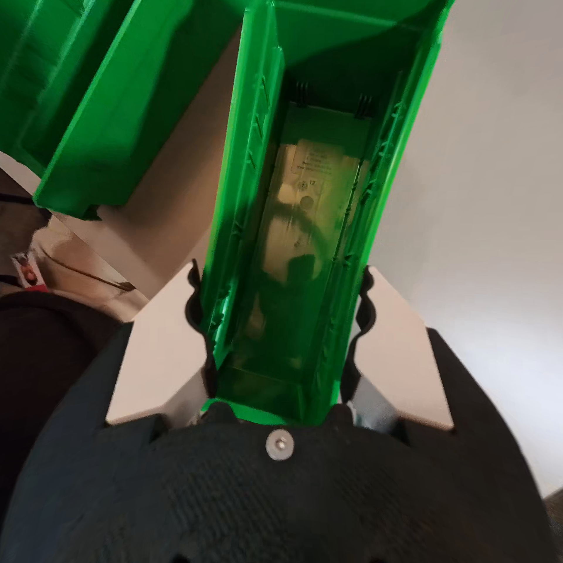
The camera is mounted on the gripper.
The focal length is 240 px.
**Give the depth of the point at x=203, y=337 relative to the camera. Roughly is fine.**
8 centimetres

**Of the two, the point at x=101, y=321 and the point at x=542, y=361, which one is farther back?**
The point at x=101, y=321

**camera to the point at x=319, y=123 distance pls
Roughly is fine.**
20 centimetres

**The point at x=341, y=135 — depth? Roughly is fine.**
20 centimetres

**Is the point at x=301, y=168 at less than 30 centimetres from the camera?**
Yes

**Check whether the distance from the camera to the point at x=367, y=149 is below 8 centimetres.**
No

